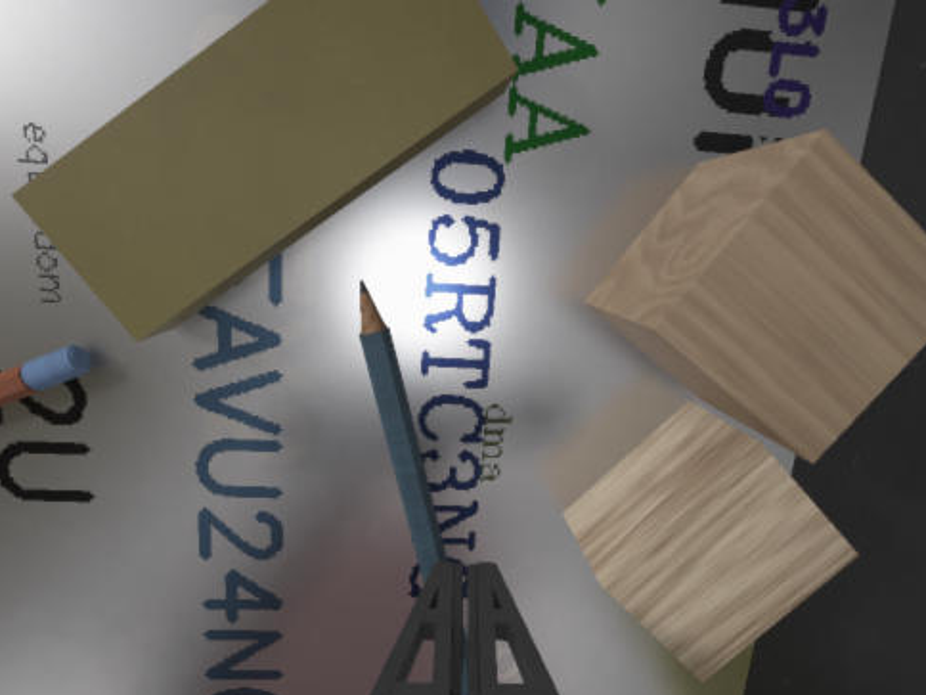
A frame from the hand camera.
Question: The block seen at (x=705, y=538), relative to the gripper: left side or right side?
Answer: right

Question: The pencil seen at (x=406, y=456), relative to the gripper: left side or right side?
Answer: left

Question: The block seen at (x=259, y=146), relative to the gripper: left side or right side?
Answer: left

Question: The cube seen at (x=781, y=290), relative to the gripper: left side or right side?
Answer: right

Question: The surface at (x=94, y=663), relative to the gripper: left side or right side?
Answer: left

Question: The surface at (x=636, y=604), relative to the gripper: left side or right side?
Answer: right

